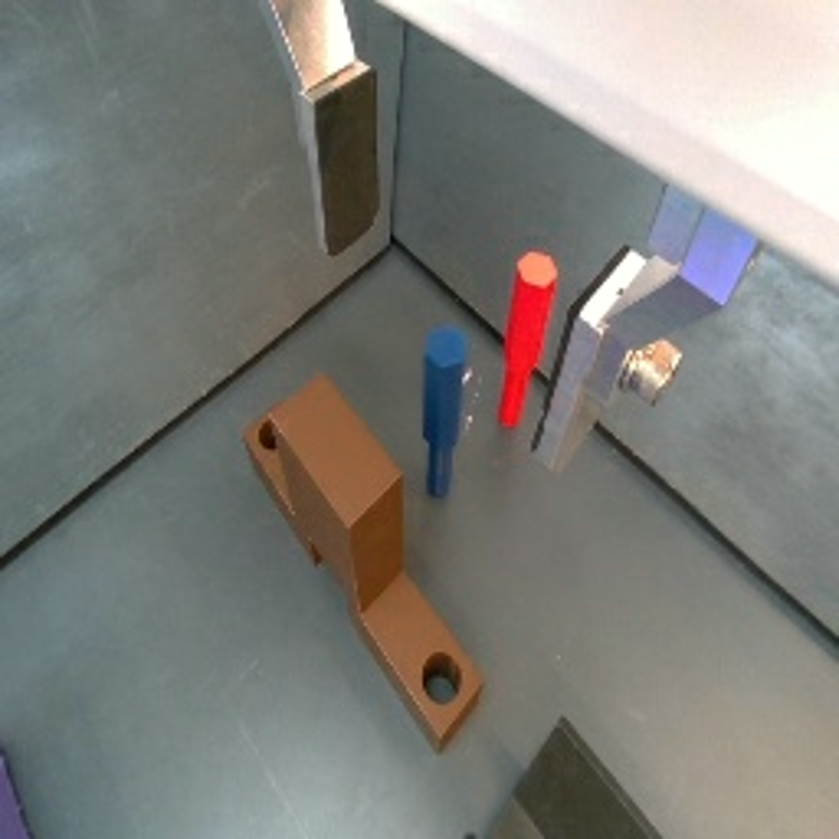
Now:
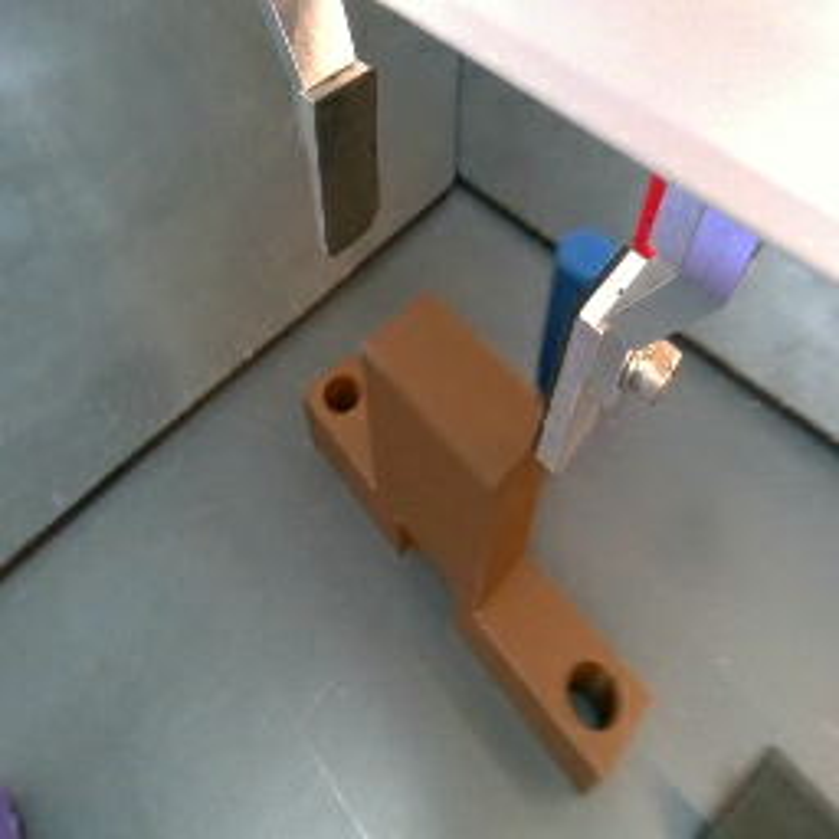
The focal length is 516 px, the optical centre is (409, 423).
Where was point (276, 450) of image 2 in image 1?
[223, 475]
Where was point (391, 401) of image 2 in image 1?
[290, 457]
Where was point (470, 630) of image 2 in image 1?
[360, 627]
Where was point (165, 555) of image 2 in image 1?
[128, 558]
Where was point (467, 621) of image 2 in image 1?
[357, 619]
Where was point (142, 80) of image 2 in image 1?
[117, 168]
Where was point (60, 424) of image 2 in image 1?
[44, 450]
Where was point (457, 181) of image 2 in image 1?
[393, 243]
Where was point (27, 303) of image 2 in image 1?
[19, 352]
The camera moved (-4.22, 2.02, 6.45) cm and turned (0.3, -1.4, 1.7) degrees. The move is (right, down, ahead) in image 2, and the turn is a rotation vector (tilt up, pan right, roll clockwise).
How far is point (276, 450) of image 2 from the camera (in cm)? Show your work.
In image 1: (223, 475)
Lens distortion: small, but non-square pixels can throw off triangulation
Depth by eye ≈ 27.8 cm
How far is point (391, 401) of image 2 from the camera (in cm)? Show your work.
In image 1: (290, 457)
Lens distortion: small
Without the rotation = (290, 457) rotated by (-0.3, 1.4, -1.7) degrees = (304, 463)
Shift in x = 304 - 391 = -87 px
Pixels from centre = 304 - 409 = -105 px
Depth = (focal length × move right - pixels from centre × move ahead) / shift = (516 × (-4.22) - (-105) × 6.45) / (-87) = (-2177.52 - (-677.25)) / (-87) = -1500.27 / (-87) = 17.2 cm
